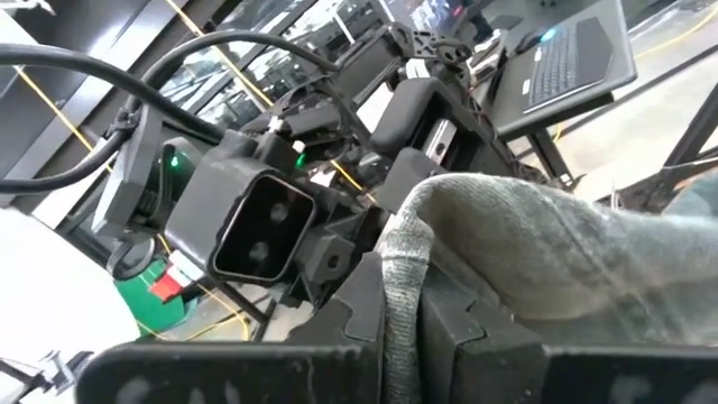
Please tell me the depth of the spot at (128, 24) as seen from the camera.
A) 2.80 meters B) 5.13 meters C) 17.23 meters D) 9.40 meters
A
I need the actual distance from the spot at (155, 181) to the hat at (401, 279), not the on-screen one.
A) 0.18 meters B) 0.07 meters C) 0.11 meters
A
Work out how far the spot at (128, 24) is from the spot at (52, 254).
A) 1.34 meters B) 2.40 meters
B
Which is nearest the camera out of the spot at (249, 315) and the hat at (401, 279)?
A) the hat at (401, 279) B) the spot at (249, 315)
A
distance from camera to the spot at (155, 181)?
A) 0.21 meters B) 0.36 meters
A
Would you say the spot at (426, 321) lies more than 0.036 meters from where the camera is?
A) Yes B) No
A
